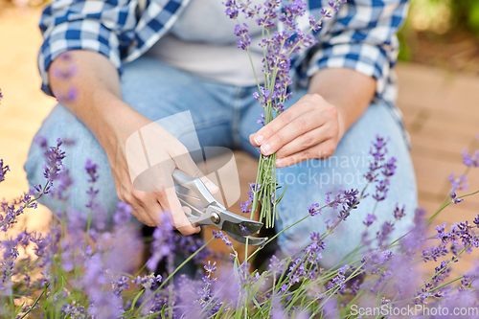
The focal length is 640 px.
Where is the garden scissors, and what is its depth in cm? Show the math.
Position in the image: (216, 213)
Endpoints: (172, 176), (260, 244)
Apparent span = sqrt((260 - 172)^2 + (244 - 176)^2) = 111 px
Actual span: about 13.0 cm
Depth = focal length * actual span / apparent span = 640 * 13.0 / 111 = 75.0 cm
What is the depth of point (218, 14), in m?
1.07
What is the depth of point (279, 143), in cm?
77.4
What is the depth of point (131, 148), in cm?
82.9
